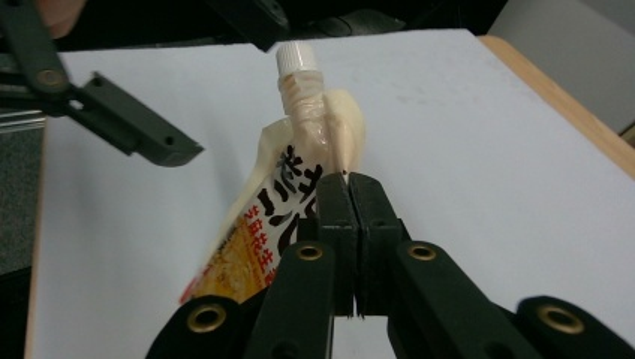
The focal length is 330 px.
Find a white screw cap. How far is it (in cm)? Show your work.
Position in the image: (294, 56)
Opposite edges: (277, 61), (313, 54)
Apparent span = √((313 - 277)² + (61 - 54)²) = 37 px
True span ≈ 1.3 cm
Distance = focal length · true span / apparent span = 330 · 1.3 / 37 = 11.6 cm
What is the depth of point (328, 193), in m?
0.094
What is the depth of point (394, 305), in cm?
7.4
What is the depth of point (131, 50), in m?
0.331
